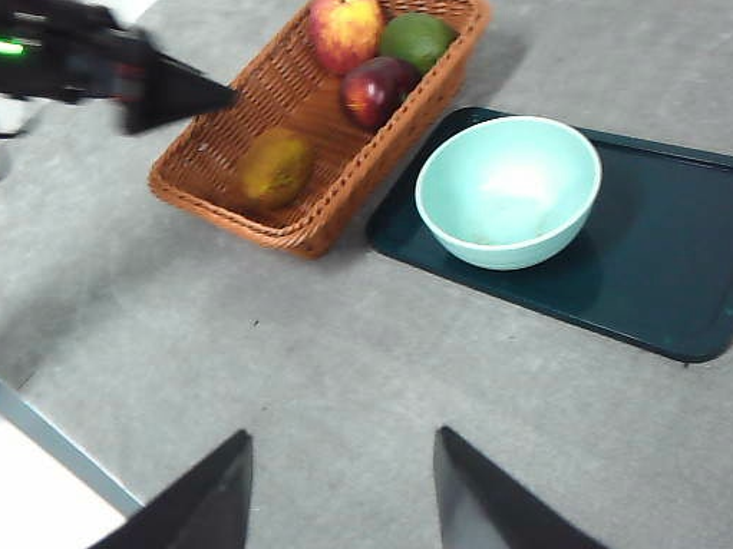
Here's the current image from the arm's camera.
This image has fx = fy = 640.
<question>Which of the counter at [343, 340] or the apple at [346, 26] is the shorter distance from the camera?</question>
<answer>counter</answer>
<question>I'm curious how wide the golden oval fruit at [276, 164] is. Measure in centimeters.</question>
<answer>7.2</answer>
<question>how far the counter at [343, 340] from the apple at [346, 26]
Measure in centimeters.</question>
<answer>29.0</answer>
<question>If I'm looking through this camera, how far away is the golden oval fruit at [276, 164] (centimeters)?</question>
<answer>52.6</answer>
